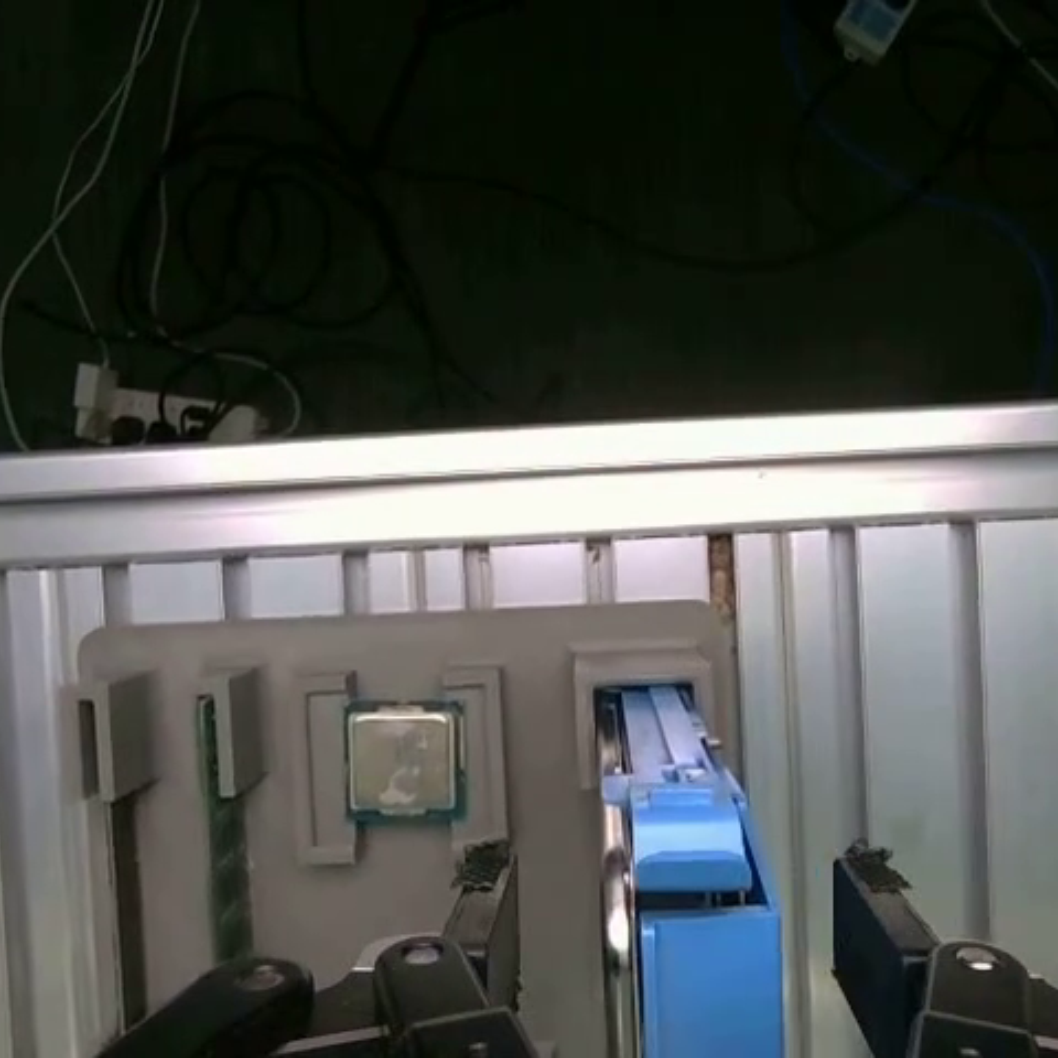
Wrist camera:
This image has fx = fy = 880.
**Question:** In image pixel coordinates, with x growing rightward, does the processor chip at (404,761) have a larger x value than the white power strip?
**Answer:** yes

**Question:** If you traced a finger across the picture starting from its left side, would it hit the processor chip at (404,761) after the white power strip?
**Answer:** yes

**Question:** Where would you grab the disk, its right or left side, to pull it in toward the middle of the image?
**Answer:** left

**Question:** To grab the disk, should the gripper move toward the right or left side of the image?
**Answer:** right

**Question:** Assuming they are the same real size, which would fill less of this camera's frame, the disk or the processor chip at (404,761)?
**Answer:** the processor chip

